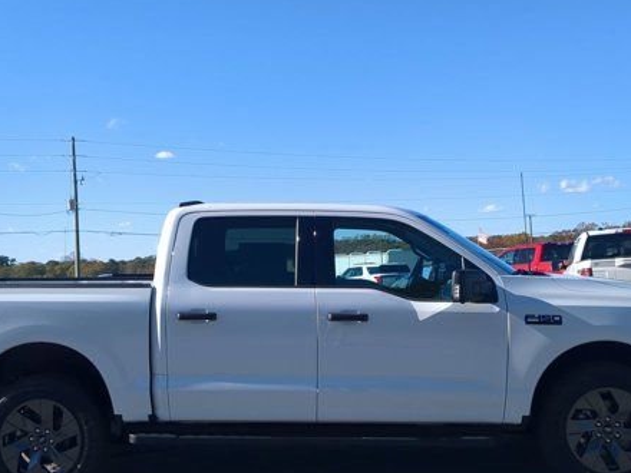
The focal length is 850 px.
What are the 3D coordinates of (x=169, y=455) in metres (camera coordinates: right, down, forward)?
(-1.21, 1.81, 7.08)

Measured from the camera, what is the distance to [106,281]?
21.3 feet

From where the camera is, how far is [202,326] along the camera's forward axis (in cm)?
569

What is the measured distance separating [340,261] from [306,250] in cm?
26

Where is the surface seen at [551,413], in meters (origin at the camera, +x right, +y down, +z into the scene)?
(1.58, 1.18, 5.78)

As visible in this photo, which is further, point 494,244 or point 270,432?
point 494,244

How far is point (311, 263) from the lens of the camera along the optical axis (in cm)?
591

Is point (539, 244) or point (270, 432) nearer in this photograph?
point (270, 432)

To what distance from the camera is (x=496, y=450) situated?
280 inches

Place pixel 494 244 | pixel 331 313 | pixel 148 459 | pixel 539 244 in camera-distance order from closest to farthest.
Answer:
pixel 331 313 → pixel 148 459 → pixel 539 244 → pixel 494 244

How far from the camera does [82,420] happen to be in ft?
18.8

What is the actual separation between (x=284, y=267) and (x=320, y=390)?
2.88 ft

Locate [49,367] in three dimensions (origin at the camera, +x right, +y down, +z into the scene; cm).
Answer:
(-188, 93, 600)

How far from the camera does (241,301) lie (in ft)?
18.8

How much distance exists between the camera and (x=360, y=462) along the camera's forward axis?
22.1 ft

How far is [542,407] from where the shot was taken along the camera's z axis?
586 cm

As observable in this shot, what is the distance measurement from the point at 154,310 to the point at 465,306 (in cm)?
209

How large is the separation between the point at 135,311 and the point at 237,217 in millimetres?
969

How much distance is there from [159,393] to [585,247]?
1033 cm

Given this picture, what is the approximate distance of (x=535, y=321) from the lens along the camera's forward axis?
574 cm

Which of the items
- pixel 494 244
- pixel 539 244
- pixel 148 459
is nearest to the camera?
pixel 148 459

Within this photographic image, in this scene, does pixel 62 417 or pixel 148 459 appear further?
pixel 148 459

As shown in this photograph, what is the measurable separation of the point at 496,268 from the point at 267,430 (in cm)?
194
